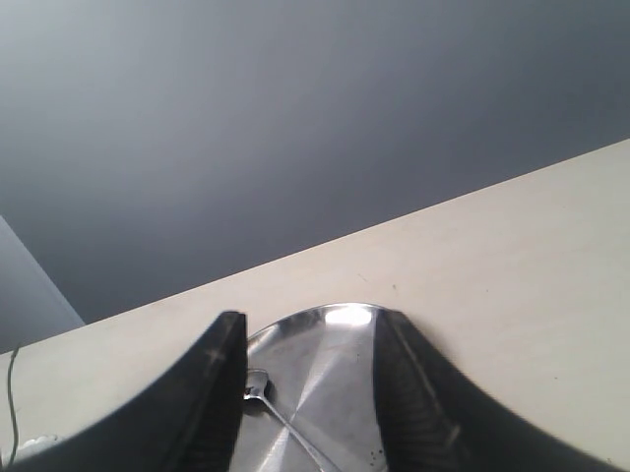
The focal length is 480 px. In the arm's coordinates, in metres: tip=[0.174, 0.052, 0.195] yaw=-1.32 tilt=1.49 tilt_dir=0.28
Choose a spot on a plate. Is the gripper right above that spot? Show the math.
Plate: at (316, 353)
Where the gripper would land: below the image
Gap right in the image ≈ -0.103 m
Gap up in the image ≈ 0.300 m
Image right, in the arm's axes = (cos(yaw), sin(yaw)) = (cos(-1.32), sin(-1.32)) = (0.248, -0.969)
Image up, in the arm's axes = (-sin(yaw), cos(yaw)) = (0.969, 0.248)
Move = gap right × image right + gap up × image up = -0.103 × (0.248, -0.969) + 0.300 × (0.969, 0.248) = (0.265, 0.174) m
New position = tip + move = (0.174, 0.052) + (0.265, 0.174) = (0.439, 0.226) m
Distance to move = √(0.265² + 0.174²) = 0.317 m
Lined up (within 0.02 m)? 0.317 ≥ 0.02, so no
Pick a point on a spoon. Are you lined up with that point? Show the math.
Spoon: at (257, 376)
Where the gripper would land: below the image
Gap right in the image ≈ -0.169 m
Gap up in the image ≈ 0.295 m
Image right, in the arm's axes = (cos(yaw), sin(yaw)) = (cos(-1.32), sin(-1.32)) = (0.248, -0.969)
Image up, in the arm's axes = (-sin(yaw), cos(yaw)) = (0.969, 0.248)
Move = gap right × image right + gap up × image up = -0.169 × (0.248, -0.969) + 0.295 × (0.969, 0.248) = (0.244, 0.237) m
New position = tip + move = (0.174, 0.052) + (0.244, 0.237) = (0.418, 0.289) m
Distance to move = √(0.244² + 0.237²) = 0.340 m
Lined up (within 0.02 m)? 0.340 ≥ 0.02, so no
